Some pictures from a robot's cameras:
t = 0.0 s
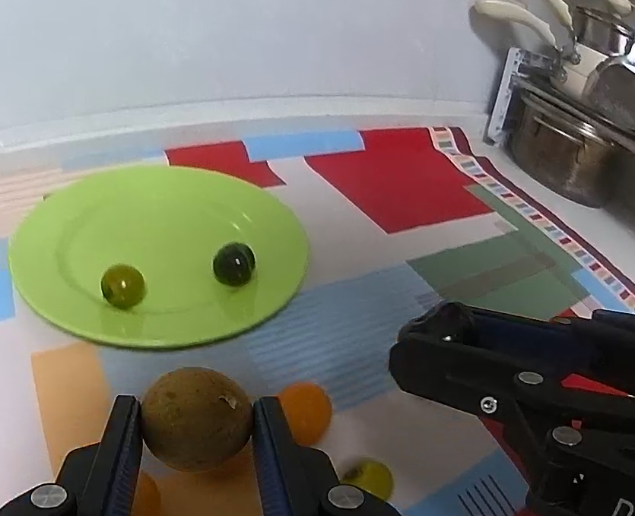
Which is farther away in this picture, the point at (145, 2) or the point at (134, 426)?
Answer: the point at (145, 2)
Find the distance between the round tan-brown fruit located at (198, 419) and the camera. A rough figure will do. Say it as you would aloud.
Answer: ten centimetres
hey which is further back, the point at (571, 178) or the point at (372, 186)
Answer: the point at (571, 178)
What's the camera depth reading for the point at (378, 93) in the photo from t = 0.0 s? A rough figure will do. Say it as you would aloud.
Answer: fifty-eight centimetres
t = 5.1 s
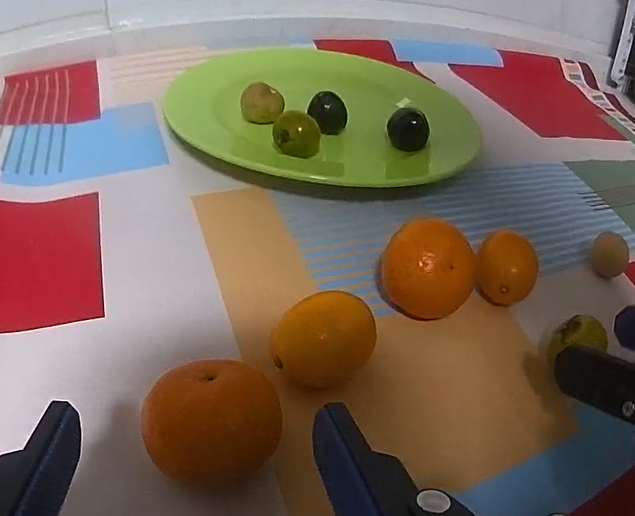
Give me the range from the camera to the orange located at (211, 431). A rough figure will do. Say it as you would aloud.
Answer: eleven centimetres
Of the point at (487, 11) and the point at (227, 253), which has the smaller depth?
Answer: the point at (227, 253)
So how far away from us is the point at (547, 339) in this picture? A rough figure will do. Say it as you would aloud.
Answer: twenty centimetres
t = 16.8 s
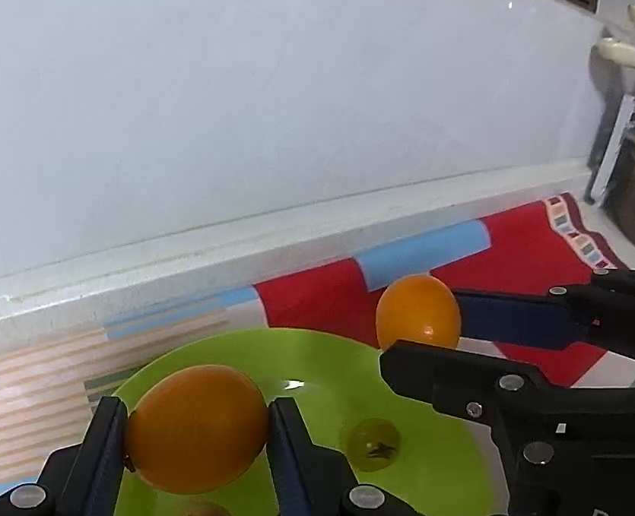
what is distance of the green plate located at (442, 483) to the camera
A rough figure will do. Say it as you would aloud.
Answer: twenty-two centimetres
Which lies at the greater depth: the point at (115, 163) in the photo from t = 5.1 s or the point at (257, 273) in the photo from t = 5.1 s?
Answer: the point at (115, 163) in the photo from t = 5.1 s
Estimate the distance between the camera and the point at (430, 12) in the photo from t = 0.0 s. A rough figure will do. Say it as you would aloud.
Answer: fifty-four centimetres
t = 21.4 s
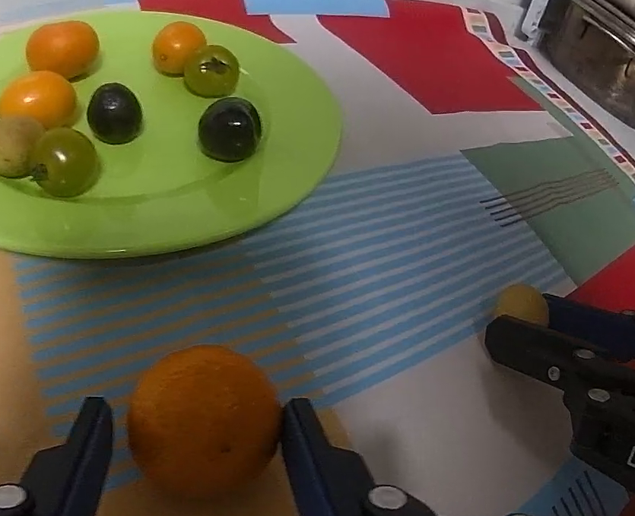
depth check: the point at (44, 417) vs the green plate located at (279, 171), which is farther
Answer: the green plate located at (279, 171)
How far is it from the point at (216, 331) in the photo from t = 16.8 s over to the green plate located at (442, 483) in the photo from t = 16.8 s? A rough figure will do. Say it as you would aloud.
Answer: seventeen centimetres
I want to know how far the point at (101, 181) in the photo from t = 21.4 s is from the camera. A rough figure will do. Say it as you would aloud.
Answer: eighteen centimetres
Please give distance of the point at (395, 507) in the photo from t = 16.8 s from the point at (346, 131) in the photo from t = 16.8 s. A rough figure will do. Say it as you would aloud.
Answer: twenty-seven centimetres
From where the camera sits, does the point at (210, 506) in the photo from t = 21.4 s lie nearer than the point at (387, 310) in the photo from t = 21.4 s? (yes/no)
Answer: yes
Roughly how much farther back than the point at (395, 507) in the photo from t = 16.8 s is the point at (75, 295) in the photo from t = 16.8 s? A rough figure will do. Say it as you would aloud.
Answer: eighteen centimetres
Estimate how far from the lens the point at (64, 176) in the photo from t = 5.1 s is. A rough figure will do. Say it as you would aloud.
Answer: twenty-five centimetres
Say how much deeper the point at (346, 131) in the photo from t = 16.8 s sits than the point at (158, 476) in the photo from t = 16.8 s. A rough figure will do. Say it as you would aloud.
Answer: twenty-two centimetres
